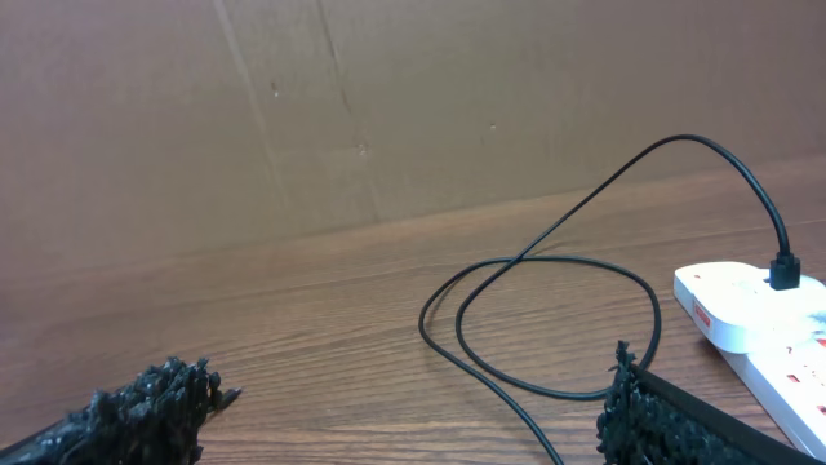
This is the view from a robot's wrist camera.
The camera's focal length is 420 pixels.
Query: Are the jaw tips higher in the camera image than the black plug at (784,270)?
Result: No.
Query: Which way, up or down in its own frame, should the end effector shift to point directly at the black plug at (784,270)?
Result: Down.
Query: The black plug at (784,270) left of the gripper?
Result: No.
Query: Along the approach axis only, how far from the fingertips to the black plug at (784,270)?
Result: 6.0 in.
